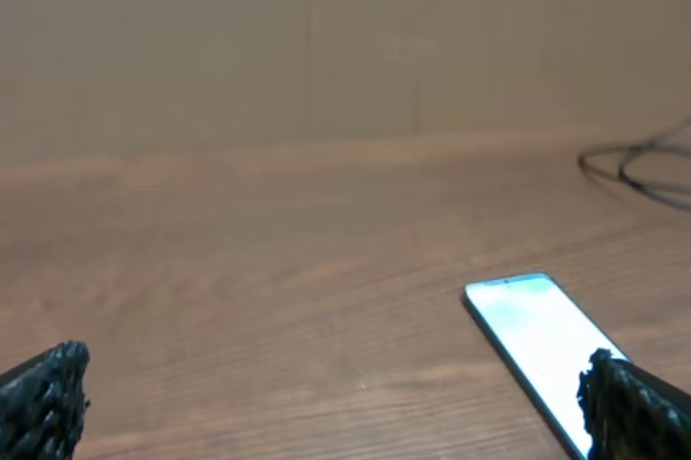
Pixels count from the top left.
In this image, how far are the gripper's fingertips from the phone at <543, 335>?
~0.294 m

